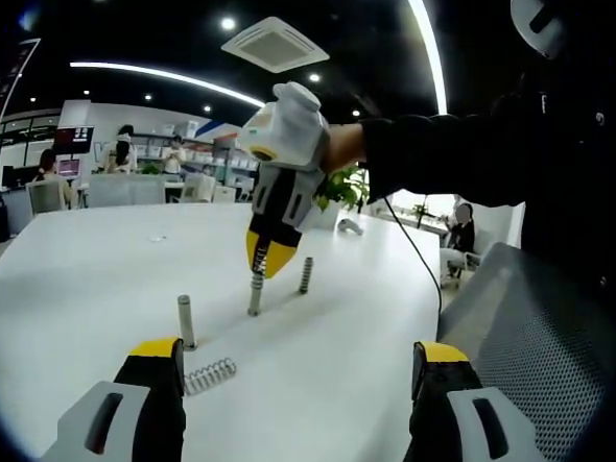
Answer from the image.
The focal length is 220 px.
Q1. Depth comparison between the loose spring at column 211, row 374 and the spot at column 143, row 301: which is farther?
A1. the spot at column 143, row 301

Q2. How far away from the viewer does the spot at column 184, row 276 sit, in centimeters? Roughly is fine.
A2. 32 cm

Q3. Is the spot at column 189, row 288 in front of the spot at column 471, row 102, as seen from the camera?
A3. yes

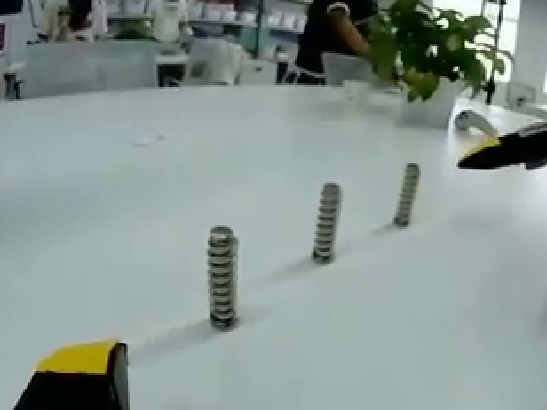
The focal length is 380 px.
Q4. Depth comparison between the spot at column 379, row 205 and the spot at column 229, row 323: which is farther?
A4. the spot at column 379, row 205

Q5. How far away from the viewer does the springs at column 221, row 279 sit, in centimeters? Roughly is fine.
A5. 20 cm

Q6. Is the spot at column 205, row 45 in front of the spot at column 460, row 247, as seen from the camera?
A6. no

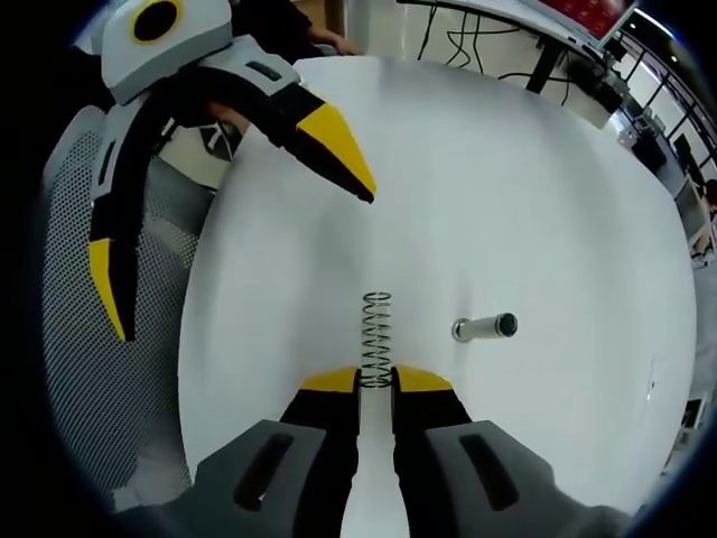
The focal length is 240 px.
Q7. Depth comparison between the pin at column 483, row 327 and the spot at column 457, row 365: which is farther?
A7. the spot at column 457, row 365

Q8. How far away from the viewer does the spot at column 505, row 424 sit, in centimeters? Roughly is fine.
A8. 12 cm

Q9. Is the spot at column 437, row 354 in front of the spot at column 306, row 95, as seen from the camera?
A9. no

